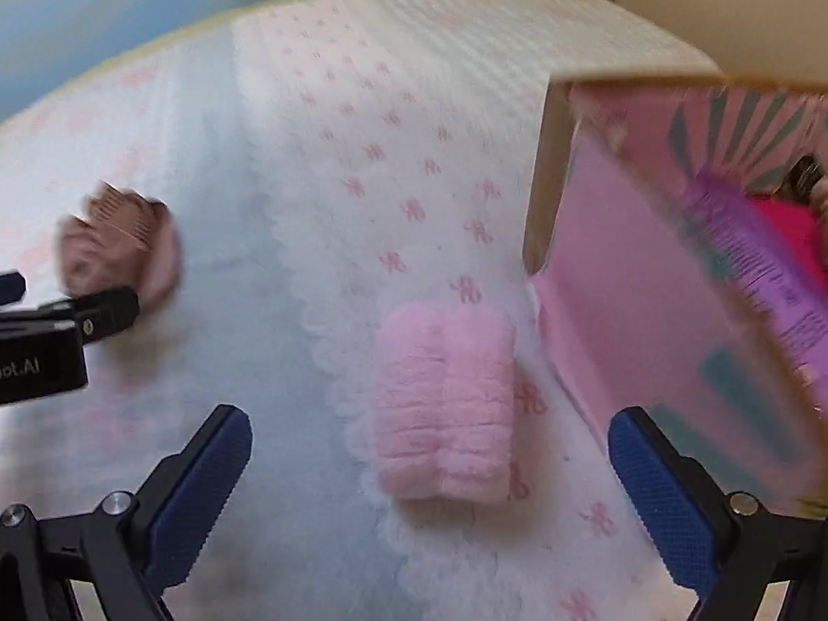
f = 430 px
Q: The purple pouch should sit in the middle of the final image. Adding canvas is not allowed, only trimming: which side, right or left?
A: left
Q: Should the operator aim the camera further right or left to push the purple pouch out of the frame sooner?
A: left
